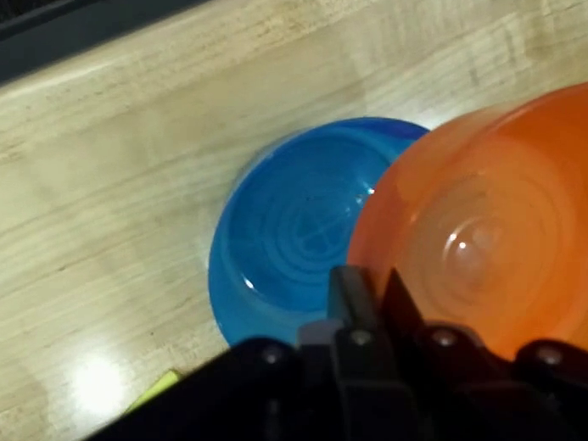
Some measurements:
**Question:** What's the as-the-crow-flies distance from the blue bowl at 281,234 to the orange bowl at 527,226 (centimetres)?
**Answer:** Around 11.2 cm

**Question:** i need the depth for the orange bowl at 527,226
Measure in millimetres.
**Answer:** Around 209 mm

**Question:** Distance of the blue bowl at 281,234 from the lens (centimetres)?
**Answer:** Around 28.5 cm

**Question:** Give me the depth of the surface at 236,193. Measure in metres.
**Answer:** Around 0.269 m

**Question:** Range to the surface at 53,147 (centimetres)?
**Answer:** Around 24.8 cm

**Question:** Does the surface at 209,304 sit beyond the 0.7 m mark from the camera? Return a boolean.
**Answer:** False

